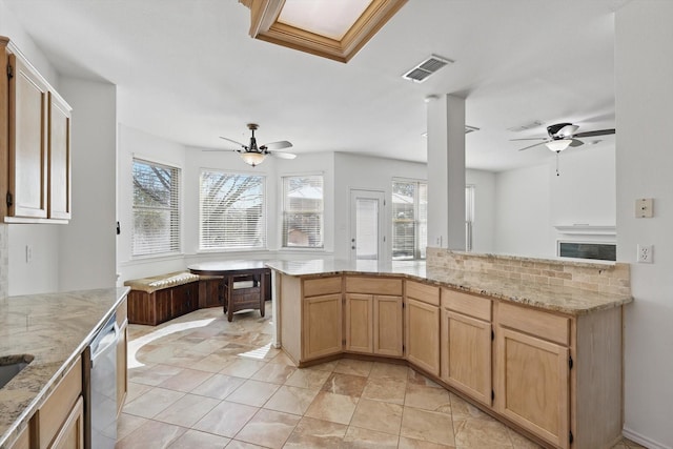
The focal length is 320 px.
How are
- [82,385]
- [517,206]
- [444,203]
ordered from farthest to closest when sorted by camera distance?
[517,206], [444,203], [82,385]

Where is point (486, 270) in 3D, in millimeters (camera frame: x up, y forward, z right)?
(-411, 2820, 1330)

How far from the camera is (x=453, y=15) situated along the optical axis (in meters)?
2.11

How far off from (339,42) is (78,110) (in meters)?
2.61

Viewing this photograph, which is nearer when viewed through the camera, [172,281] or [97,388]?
[97,388]

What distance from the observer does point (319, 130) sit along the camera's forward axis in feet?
15.7

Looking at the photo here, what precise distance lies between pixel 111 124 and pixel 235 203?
9.61 feet

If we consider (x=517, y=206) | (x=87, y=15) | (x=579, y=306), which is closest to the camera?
(x=579, y=306)

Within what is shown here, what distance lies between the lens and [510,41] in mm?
2410

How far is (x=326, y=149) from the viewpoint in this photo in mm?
5941

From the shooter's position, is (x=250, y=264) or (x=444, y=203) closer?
(x=444, y=203)

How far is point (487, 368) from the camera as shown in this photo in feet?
7.18

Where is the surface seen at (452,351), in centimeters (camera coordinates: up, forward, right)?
(-100, 249, 91)

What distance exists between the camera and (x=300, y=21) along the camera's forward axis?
229 centimetres

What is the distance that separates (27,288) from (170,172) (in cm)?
328

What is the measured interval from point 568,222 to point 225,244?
21.8 feet

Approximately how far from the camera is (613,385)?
1.94 m

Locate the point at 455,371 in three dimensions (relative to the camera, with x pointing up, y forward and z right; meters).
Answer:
(-1.14, 2.46, 0.92)

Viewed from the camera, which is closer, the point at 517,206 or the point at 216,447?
the point at 216,447

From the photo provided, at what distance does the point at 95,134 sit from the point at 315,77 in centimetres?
225

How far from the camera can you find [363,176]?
640cm

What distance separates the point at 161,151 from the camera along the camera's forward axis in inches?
202

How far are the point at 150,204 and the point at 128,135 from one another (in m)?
1.07
